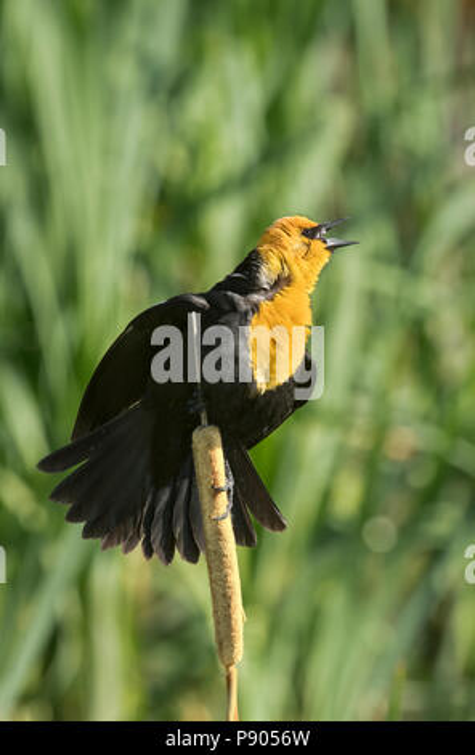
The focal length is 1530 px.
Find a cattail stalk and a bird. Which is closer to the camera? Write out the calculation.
Cattail stalk: pixel (220, 551), depth: about 86.1 cm
Bird: pixel (169, 412), depth: about 97.3 cm
Depths: 86.1 < 97.3
Closer to the camera: cattail stalk
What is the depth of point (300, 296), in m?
0.871
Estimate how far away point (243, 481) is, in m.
0.997
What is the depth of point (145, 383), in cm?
91.2
